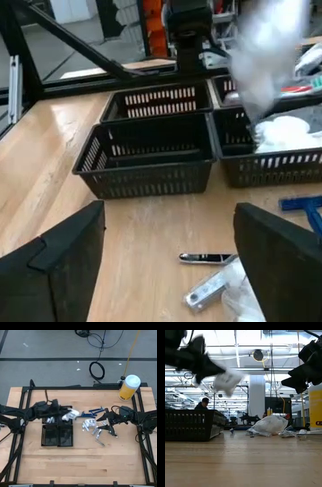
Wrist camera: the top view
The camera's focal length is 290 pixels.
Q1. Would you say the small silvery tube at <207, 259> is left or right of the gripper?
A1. For the small silvery tube at <207, 259>, it's right.

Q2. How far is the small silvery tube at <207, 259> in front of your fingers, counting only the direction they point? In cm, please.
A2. 11.3 cm forward.

